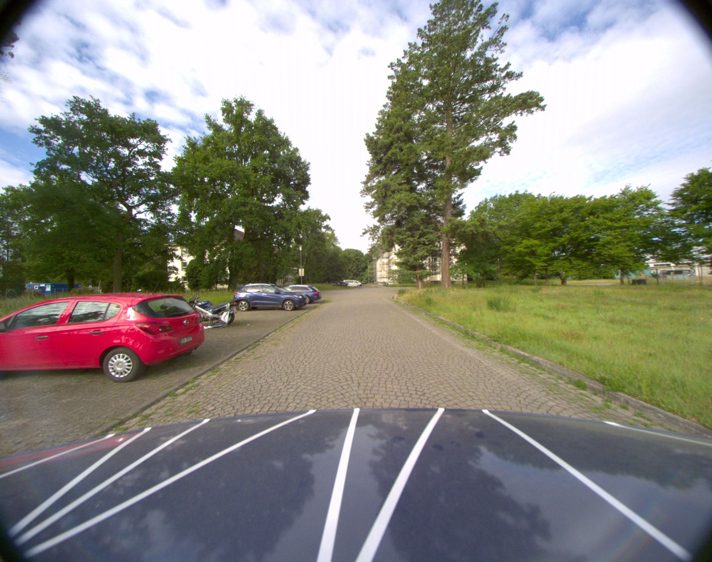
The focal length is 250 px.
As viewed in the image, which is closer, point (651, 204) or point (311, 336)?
point (311, 336)

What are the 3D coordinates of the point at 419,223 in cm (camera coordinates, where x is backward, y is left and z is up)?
(-2495, -622, 605)

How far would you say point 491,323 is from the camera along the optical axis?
7896 millimetres

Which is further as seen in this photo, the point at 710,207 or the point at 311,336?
the point at 710,207

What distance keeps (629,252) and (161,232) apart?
44854 millimetres

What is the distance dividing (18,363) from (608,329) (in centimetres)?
1298

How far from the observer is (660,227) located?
783 inches

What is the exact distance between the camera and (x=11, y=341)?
4.12 meters

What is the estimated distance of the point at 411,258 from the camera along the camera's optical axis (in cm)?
2638

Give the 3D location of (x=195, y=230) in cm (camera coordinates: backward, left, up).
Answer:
(-2349, 1521, 498)

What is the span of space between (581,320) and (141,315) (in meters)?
12.1

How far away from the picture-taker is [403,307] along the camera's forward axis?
1608 cm

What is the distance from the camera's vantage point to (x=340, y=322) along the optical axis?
10182 mm

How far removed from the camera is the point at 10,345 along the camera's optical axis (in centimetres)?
407

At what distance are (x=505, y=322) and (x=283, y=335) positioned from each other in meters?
7.36

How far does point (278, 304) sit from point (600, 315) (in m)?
14.3

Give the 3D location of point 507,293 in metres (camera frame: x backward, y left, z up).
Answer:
(-15.93, -9.55, -0.63)

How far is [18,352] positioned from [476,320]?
10.9 meters

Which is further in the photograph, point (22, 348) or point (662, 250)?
point (662, 250)

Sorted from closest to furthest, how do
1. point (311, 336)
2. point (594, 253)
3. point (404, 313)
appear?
point (311, 336) < point (404, 313) < point (594, 253)

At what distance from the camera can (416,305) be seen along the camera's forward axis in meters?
14.7

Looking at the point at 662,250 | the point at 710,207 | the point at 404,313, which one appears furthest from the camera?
the point at 662,250

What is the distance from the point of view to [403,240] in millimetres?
25856
